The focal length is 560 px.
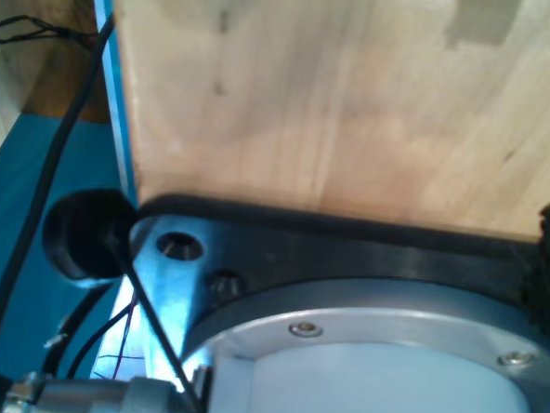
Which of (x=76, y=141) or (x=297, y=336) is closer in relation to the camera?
(x=297, y=336)

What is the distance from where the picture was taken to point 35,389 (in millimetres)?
150

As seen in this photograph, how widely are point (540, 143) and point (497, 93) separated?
16 mm

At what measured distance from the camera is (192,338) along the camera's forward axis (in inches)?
6.10

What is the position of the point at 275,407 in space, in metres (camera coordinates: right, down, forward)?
(0.000, 0.049, 0.138)

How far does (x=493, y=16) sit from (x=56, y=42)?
1.08 metres

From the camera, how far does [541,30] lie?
0.10 meters

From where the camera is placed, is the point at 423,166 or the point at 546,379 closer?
the point at 423,166

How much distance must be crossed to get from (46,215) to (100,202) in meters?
0.01

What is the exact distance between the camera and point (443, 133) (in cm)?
11.2

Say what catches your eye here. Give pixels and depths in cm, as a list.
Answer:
- metal arm flange [361,350]: 14.0 cm

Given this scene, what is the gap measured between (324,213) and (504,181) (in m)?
0.04

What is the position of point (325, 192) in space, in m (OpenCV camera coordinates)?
(0.011, -0.003, 0.128)

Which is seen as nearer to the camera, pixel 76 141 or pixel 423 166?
pixel 423 166

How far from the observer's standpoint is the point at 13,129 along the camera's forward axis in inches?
47.19

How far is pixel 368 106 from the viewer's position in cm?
10.9

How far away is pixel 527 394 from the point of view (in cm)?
16.0

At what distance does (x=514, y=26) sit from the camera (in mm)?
95
